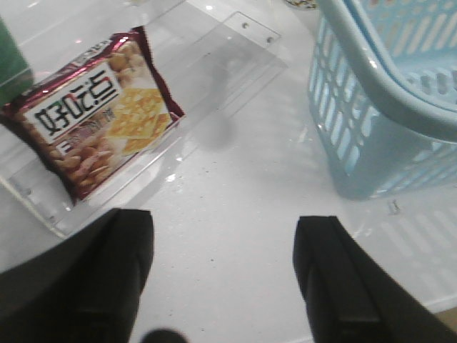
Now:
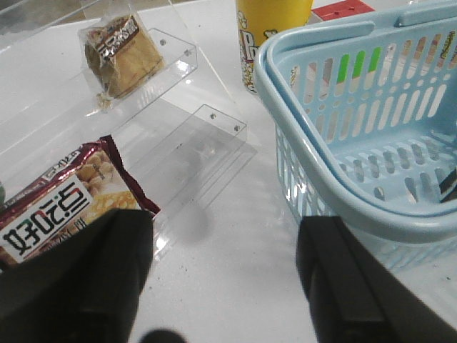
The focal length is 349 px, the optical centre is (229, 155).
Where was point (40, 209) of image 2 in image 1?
[71, 93]
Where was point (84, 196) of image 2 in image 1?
[114, 87]
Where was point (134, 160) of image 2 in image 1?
[160, 64]
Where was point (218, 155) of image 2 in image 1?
[246, 67]
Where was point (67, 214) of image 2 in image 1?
[96, 102]
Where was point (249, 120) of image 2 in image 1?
[284, 32]
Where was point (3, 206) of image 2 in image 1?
[34, 87]
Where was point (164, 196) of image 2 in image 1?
[189, 102]
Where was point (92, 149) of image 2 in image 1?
[124, 38]
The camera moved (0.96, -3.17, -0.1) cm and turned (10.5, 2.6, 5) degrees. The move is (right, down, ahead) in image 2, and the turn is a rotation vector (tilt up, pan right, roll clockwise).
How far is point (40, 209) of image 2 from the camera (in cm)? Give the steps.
In image 1: (71, 93)
Lens distortion: small
Without the rotation = (71, 93) rotated by (-10.5, -2.6, -5) degrees = (51, 172)
Disparity in y = 172 - 209 = -37 px
Pixels from centre = 172 - 155 = 17 px
Depth = (focal length × move down - pixels from centre × move ahead) / disparity = (349 × (-3.17) - 17 × (-0.1)) / (-37) = (-1106.33 - (-1.7)) / (-37) = -1104.63 / (-37) = 29.9 cm
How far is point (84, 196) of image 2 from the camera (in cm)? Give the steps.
In image 1: (114, 87)
Lens distortion: small
Without the rotation = (114, 87) rotated by (-10.5, -2.6, -5) degrees = (95, 162)
Disparity in y = 162 - 196 = -34 px
Pixels from centre = 162 - 155 = 7 px
Depth = (focal length × move down - pixels from centre × move ahead) / disparity = (349 × (-3.17) - 7 × (-0.1)) / (-34) = (-1106.33 - (-0.7)) / (-34) = -1105.63 / (-34) = 32.5 cm
